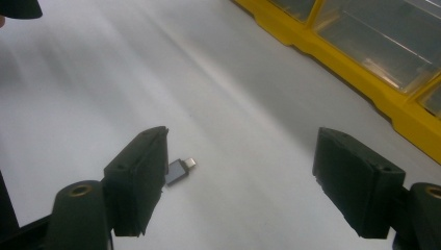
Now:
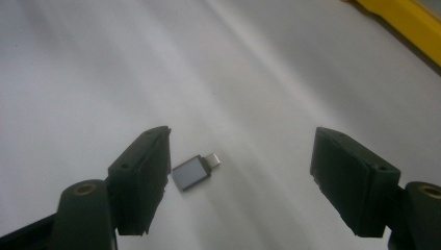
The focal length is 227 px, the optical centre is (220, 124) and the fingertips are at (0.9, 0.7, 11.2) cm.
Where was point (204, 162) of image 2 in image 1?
[184, 163]
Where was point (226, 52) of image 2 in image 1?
[199, 85]
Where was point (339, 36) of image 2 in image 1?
[284, 71]
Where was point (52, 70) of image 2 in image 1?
[65, 102]
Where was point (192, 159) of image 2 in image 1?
[175, 162]
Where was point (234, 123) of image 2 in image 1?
[207, 135]
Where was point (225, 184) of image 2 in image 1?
[201, 181]
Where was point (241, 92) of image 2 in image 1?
[212, 113]
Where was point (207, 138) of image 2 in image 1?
[186, 146]
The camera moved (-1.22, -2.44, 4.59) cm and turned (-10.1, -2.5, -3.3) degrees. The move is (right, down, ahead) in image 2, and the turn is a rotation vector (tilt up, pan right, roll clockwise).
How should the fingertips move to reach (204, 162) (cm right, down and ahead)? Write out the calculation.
In image 1: (184, 163)
Lens distortion: small
Without the rotation = (184, 163) rotated by (10.1, 2.5, 3.3) degrees = (194, 121)
Shift in y = 121 - 162 = -41 px
Pixels from centre = 121 - 124 = -3 px
Depth = (focal length × move down - pixels from centre × move ahead) / shift = (227 × (-2.44) - (-3) × 4.59) / (-41) = (-553.88 - (-13.77)) / (-41) = -540.11 / (-41) = 13.2 cm
Right of the camera = (x - centre x) × depth / focal length = (204 - 220) × 13.2 / 227 = -0.9 cm
Down from the camera = (y - centre y) × depth / focal length = (162 - 124) × 13.2 / 227 = 2.2 cm
From the fingertips = (right, down, depth) - fingertips = (-0.9, 2.2, 13.2) - (0.9, 0.7, 11.2) = (-1.8, 1.5, 2.0) cm
Between the fingers? no
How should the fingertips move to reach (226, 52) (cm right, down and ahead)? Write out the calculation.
In image 1: (199, 85)
Lens distortion: small
Without the rotation = (199, 85) rotated by (10.1, 2.5, 3.3) degrees = (212, 41)
Shift in x = 212 - 226 = -14 px
Pixels from centre = 212 - 220 = -8 px
Depth = (focal length × move right - pixels from centre × move ahead) / shift = (227 × (-1.22) - (-8) × 4.59) / (-14) = (-276.94 - (-36.72)) / (-14) = -240.22 / (-14) = 17.2 cm
Right of the camera = (x - centre x) × depth / focal length = (226 - 220) × 17.2 / 227 = 0.5 cm
Down from the camera = (y - centre y) × depth / focal length = (52 - 124) × 17.2 / 227 = -5.5 cm
From the fingertips = (right, down, depth) - fingertips = (0.5, -5.5, 17.2) - (0.9, 0.7, 11.2) = (-0.4, -6.2, 6.0) cm
Between the fingers? no
